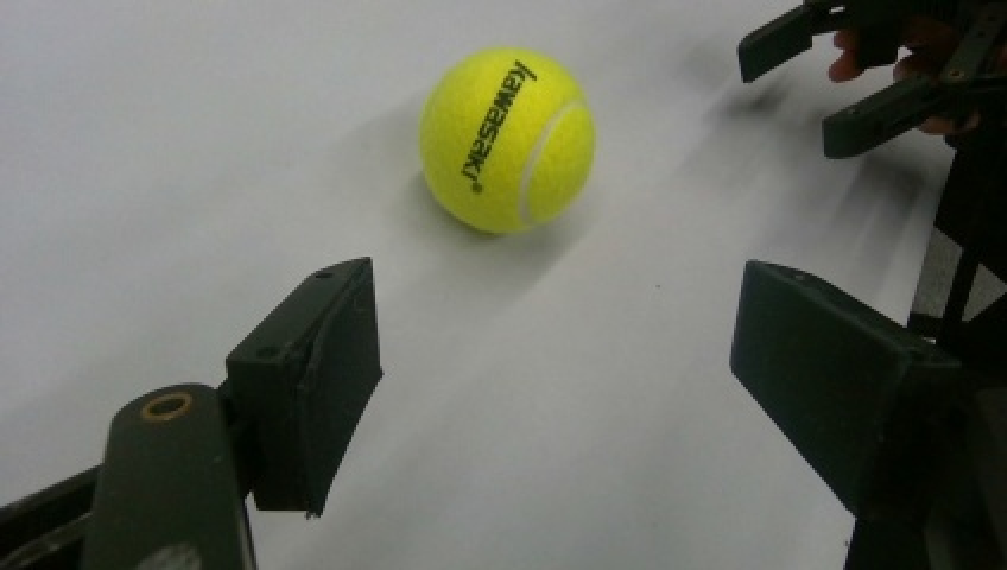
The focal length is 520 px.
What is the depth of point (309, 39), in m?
0.240
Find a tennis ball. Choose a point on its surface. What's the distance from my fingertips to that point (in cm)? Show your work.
Where the fingertips would meet: at (549, 294), depth ≈ 11.2 cm
Tennis ball: at (504, 124), depth ≈ 16.4 cm
Ahead = object depth − fingertip depth = 16.4 − 11.2 = 5.2 cm
Right of the fingertips ≈ -1.0 cm
Down from the fingertips ≈ -5.3 cm
Total distance = √(ahead² + right² + down²) = √(5.2² + (-1.0)² + (-5.3)²) = 7.5 cm
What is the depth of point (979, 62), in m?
0.204
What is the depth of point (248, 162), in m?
0.201
